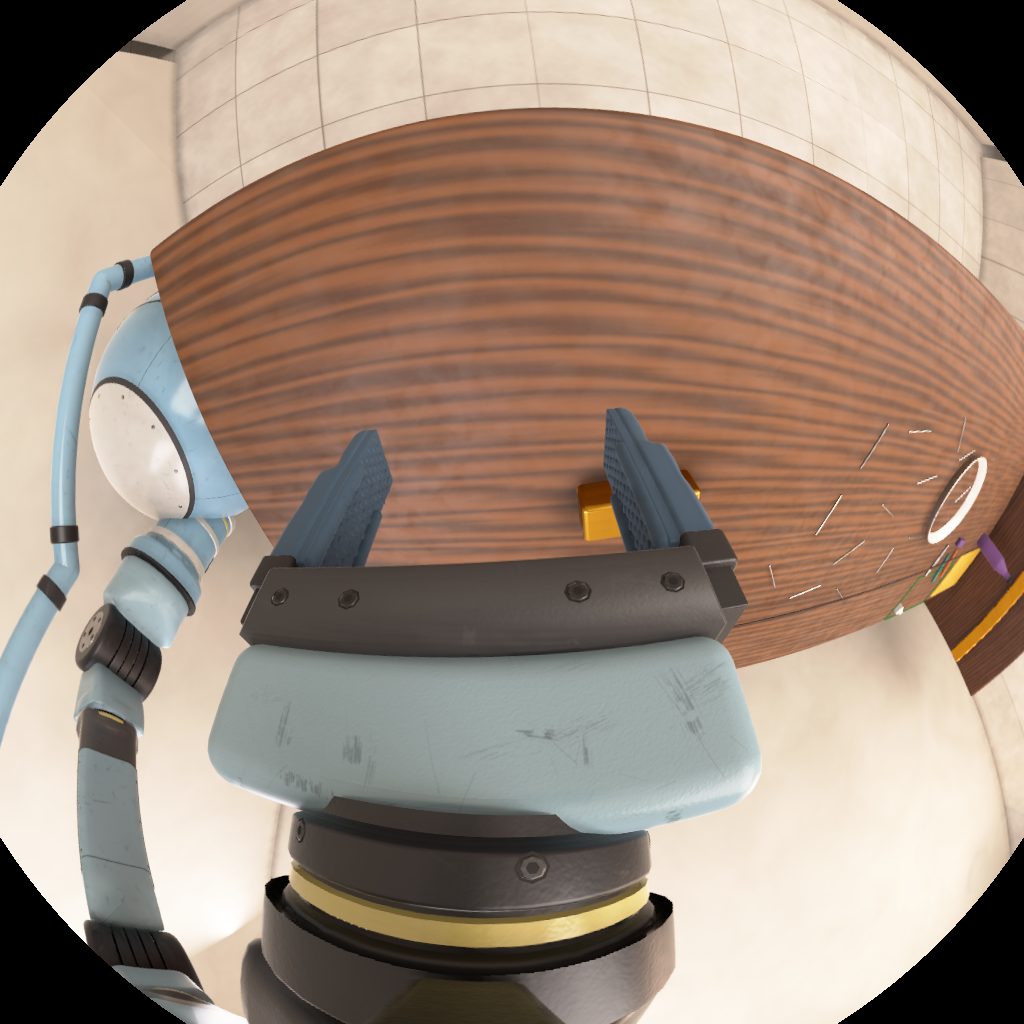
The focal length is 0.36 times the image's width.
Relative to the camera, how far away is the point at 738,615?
0.224 feet

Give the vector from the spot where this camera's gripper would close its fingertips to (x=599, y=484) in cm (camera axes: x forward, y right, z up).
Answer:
(22.8, 10.1, 0.1)

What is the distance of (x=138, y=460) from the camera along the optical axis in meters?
0.358

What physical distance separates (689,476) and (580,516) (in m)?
0.128

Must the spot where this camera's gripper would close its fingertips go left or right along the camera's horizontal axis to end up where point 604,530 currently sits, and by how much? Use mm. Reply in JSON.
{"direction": "right", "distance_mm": 105}

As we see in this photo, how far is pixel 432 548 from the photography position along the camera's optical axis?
454 mm

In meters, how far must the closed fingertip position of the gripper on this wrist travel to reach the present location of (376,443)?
0.049

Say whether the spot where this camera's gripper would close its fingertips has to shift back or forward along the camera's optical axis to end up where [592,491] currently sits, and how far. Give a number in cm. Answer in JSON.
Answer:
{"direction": "forward", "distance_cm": 22.1}

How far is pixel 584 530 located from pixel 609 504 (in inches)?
1.60

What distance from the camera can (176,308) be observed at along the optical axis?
227 millimetres

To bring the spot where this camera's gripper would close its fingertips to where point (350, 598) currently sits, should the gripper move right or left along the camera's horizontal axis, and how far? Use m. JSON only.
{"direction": "left", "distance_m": 0.023}

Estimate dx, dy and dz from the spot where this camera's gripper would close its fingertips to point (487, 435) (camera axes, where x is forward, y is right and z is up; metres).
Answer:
(0.200, -0.015, 0.047)

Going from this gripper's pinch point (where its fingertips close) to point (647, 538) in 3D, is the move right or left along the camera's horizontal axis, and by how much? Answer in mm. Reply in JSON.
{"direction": "right", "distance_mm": 47}

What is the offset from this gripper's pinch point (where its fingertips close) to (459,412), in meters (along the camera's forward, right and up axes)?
(0.183, -0.041, 0.066)

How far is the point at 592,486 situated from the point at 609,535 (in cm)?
5.5

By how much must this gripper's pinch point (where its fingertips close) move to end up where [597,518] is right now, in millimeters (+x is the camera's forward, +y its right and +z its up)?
(211, 95, -34)

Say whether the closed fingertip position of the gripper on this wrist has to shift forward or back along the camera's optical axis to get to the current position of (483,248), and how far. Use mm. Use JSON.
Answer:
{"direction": "forward", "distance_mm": 86}

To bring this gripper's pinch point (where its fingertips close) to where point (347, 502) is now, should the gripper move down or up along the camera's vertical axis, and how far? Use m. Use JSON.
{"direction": "down", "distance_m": 0.025}

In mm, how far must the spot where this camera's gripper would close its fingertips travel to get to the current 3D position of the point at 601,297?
205

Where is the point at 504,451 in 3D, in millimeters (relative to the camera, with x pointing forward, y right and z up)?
(363, -8, 61)
